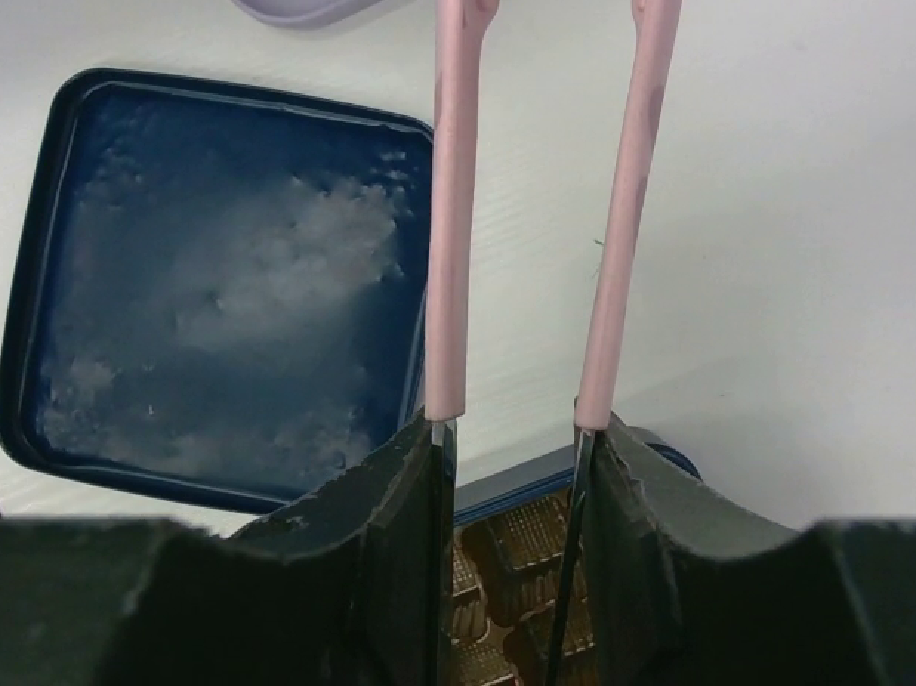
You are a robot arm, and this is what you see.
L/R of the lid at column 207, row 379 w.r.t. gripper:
left
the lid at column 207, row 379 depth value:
29 cm
